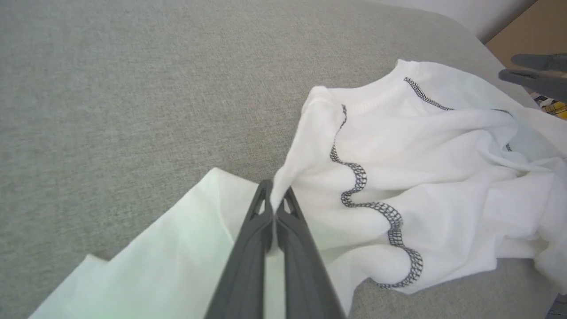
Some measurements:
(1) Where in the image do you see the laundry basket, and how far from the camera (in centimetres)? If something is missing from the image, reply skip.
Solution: skip
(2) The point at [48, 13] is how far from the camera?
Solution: 16.4 cm
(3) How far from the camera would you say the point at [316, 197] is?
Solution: 13.4 cm
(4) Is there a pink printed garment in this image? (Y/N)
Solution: N
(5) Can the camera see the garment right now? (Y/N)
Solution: Y
